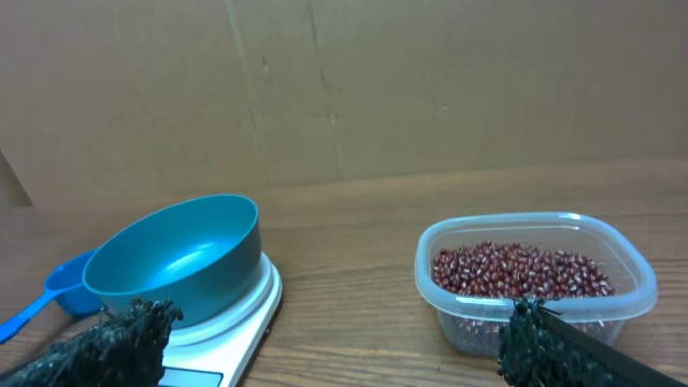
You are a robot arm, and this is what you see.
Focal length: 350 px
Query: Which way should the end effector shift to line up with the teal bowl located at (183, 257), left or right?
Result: Left.
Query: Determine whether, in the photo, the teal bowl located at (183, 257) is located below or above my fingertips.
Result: Above.
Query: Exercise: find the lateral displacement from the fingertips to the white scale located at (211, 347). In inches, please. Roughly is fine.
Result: Left: 5 inches.
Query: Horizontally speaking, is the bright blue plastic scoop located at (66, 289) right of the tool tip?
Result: No.
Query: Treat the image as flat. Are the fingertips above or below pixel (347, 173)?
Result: Below.
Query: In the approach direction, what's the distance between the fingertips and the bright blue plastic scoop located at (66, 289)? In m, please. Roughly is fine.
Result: Approximately 0.24 meters.
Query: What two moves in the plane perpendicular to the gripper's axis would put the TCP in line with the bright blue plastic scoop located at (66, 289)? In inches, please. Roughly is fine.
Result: Left: 12 inches, down: 8 inches.
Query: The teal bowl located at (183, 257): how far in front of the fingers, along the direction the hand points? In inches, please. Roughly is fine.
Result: Approximately 11 inches.
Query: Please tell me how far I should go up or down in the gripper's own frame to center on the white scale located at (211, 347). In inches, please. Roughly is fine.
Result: Down: 7 inches.
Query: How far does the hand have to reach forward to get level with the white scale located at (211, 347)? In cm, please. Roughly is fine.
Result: Approximately 15 centimeters.
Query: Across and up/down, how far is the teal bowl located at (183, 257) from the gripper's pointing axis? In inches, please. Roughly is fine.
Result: Left: 7 inches, down: 7 inches.
